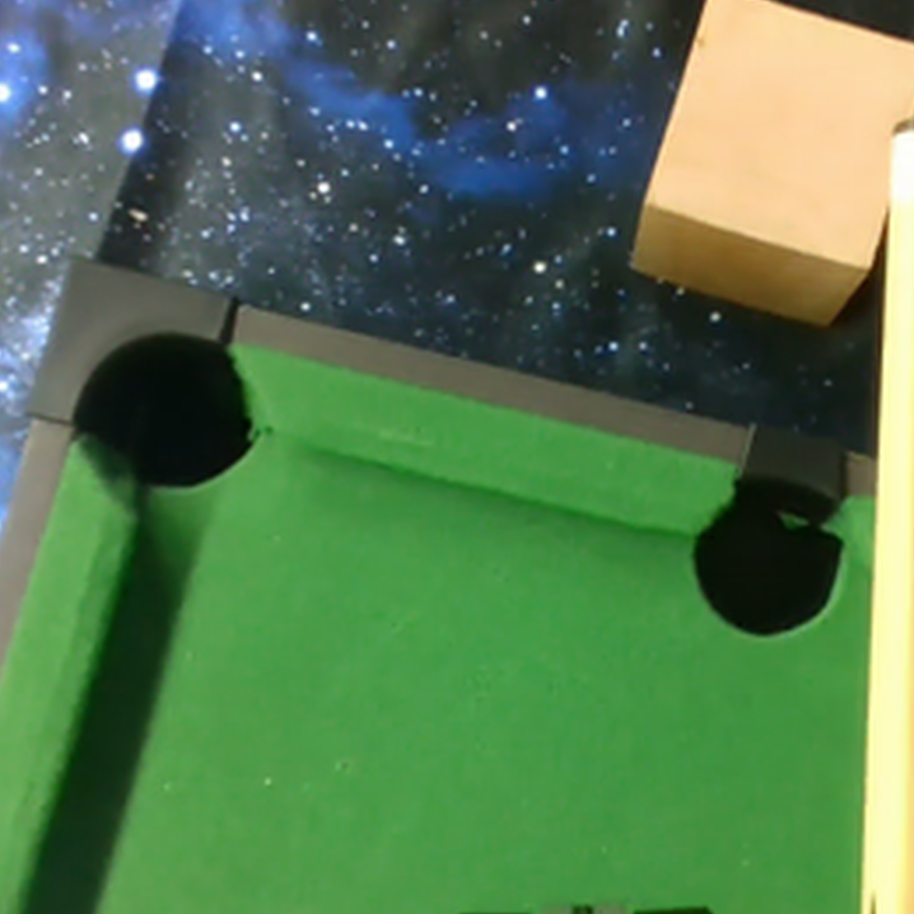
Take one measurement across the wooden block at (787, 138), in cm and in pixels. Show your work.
True size ≈ 7.7 cm
Endpoints: (738, 304), (823, 19)
Apparent size = √((823 − 738)² + (304 − 19)²) = 297 px
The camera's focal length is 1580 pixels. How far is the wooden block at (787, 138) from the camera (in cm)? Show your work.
Depth = focal length × true size / apparent size = 1580 × 7.7 / 297 = 41.0 cm
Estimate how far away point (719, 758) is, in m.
0.37
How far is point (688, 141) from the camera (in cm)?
38.3
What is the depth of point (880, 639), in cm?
34.8
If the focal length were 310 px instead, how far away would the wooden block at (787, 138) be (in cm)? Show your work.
Depth = focal length × true size / apparent size = 310 × 7.7 / 297 = 8.0 cm
